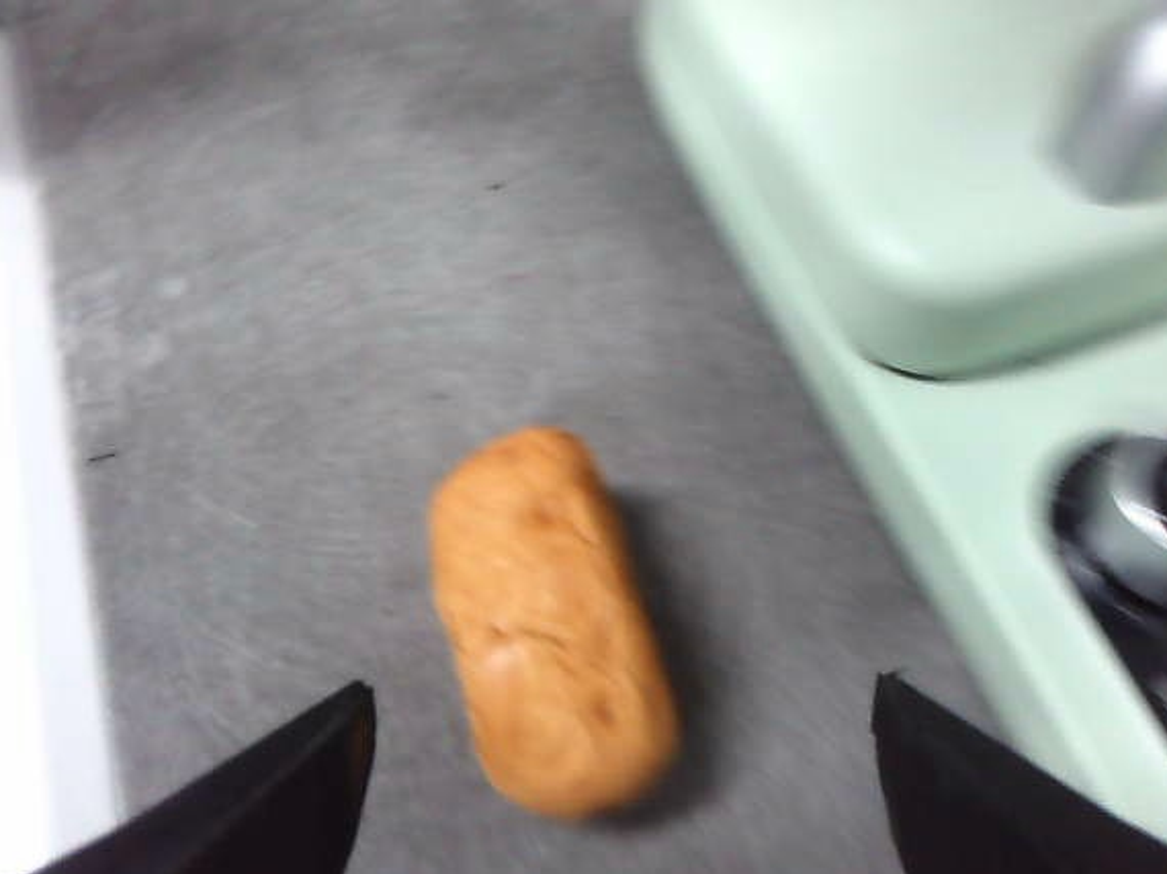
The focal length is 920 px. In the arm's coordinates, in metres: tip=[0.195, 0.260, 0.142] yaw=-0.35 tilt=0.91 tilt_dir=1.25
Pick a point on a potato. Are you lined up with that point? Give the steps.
Potato: at (553, 621)
Where the gripper would land, going straight down: (639, 864)
Gap right in the image: about -0.018 m
Gap up in the image: about 0.043 m
Image right, in the arm's axes = (cos(yaw), sin(yaw)) = (cos(-0.35), sin(-0.35)) = (0.939, -0.343)
Image up, in the arm's axes = (-sin(yaw), cos(yaw)) = (0.343, 0.939)
Move = gap right * image right + gap up * image up = -0.018 * (0.939, -0.343) + 0.043 * (0.343, 0.939) = (-0.002, 0.047) m
Goal = tip + move = (0.195, 0.260) + (-0.002, 0.047) = (0.193, 0.307) m
Distance to move = sqrt((-0.002)^2 + 0.047^2) = 0.047 m
Lined up (within 0.02 m)? 0.047 >= 0.02, so no
